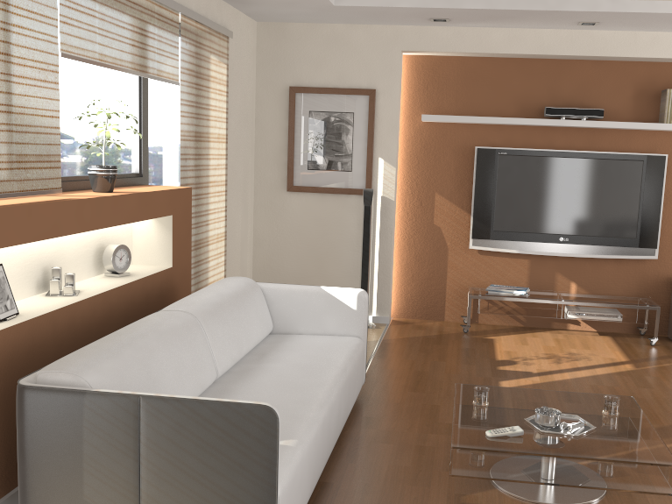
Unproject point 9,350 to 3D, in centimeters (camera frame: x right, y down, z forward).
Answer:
(-128, 39, 312)

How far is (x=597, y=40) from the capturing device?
619cm

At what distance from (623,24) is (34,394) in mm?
5045

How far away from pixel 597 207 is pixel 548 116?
2.89ft

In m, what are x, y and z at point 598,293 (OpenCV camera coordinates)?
(2.29, 0.36, 6.66)

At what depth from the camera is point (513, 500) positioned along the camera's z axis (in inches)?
130

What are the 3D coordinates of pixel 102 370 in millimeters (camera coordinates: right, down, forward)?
(-812, 412, 2740)

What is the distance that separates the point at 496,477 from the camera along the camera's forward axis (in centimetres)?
311

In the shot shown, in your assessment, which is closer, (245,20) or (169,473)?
(169,473)

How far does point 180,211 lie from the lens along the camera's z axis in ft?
15.9

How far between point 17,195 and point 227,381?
123 centimetres

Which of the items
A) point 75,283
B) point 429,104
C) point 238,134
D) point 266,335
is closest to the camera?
point 75,283

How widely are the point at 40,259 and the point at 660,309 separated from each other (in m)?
4.70

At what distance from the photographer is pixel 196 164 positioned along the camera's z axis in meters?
5.33

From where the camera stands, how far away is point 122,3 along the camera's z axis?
4125mm

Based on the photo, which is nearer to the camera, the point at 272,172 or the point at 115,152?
the point at 115,152

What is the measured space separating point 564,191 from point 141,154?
351cm

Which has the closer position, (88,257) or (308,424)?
(308,424)

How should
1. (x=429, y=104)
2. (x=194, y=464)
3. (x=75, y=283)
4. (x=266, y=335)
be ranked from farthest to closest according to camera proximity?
(x=429, y=104) > (x=266, y=335) > (x=75, y=283) > (x=194, y=464)

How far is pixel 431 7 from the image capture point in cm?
561

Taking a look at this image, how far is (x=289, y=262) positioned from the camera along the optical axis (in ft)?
22.4

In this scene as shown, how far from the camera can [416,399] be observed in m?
4.67

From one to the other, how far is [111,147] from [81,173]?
1.27 feet
